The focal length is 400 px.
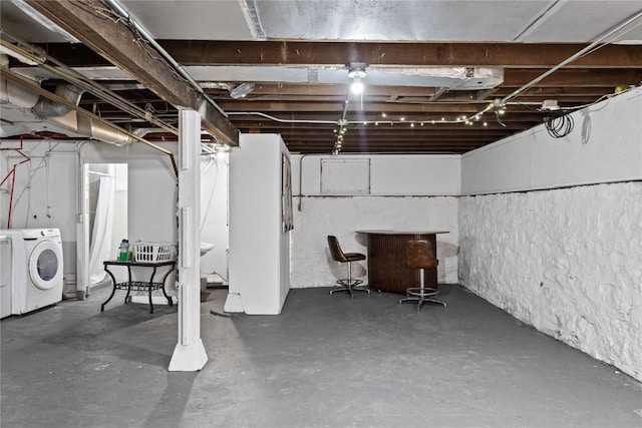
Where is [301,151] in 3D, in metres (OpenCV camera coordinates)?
(-0.32, -1.01, 6.50)

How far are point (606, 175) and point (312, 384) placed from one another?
9.21 feet

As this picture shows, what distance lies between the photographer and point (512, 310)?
470cm

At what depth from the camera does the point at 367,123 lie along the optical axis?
4465 mm

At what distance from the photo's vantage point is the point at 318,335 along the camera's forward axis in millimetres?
3939

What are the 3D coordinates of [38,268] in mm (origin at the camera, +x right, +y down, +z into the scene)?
(-3419, 656, 4852)

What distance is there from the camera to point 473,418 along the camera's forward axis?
7.68ft

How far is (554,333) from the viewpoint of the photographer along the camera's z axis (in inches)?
151

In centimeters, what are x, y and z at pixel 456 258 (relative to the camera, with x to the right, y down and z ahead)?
(225, 73, 663)

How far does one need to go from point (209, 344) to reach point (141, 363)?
617 millimetres

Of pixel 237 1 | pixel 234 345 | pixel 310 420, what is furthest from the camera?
pixel 234 345

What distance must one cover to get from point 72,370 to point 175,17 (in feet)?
8.91

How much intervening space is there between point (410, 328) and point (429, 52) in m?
2.74

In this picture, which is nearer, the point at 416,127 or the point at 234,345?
the point at 234,345

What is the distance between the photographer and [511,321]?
4422 millimetres

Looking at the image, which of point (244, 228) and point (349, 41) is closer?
point (349, 41)

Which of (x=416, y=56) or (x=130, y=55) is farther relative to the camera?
(x=416, y=56)

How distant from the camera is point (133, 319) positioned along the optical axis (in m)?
4.52

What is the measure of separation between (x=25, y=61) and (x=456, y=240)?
238 inches

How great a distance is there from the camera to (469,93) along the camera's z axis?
3410 mm

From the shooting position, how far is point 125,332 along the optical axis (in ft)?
13.2

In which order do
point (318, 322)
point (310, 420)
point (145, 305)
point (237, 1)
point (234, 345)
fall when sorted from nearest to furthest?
point (237, 1)
point (310, 420)
point (234, 345)
point (318, 322)
point (145, 305)

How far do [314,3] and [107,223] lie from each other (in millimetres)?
6257
